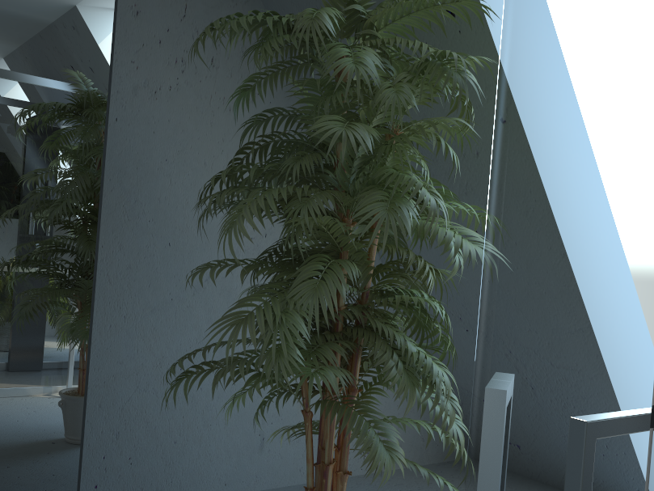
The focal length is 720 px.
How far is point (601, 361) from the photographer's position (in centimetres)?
45

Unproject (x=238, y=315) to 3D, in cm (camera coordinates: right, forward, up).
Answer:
(-22, 177, -17)

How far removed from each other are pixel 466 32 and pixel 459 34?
3 cm

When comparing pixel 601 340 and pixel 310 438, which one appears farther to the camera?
pixel 310 438

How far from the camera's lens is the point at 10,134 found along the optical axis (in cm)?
257

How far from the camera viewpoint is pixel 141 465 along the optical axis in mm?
2881

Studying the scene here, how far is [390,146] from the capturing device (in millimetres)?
1866

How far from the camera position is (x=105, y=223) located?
9.07 feet

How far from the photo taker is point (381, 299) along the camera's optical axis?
2123 mm

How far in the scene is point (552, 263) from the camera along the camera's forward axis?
1.52 feet

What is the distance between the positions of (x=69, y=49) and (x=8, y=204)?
62 cm

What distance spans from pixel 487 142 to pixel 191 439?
5.61 ft

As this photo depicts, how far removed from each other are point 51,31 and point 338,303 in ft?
4.99

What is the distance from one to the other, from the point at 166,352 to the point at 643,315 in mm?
2660

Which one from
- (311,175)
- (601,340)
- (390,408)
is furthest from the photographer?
(390,408)

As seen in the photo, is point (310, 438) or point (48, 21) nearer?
point (310, 438)

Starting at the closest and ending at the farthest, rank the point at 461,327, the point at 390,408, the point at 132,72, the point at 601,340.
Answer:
the point at 601,340
the point at 132,72
the point at 461,327
the point at 390,408

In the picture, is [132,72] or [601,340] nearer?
[601,340]

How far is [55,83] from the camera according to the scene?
2.66 metres

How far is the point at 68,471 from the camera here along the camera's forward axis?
8.94 feet

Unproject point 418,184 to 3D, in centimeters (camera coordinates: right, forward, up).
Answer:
(22, 174, 15)

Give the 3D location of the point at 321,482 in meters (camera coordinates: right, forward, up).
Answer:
(-0.02, 2.11, -0.70)

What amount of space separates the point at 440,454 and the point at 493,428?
3.68 metres
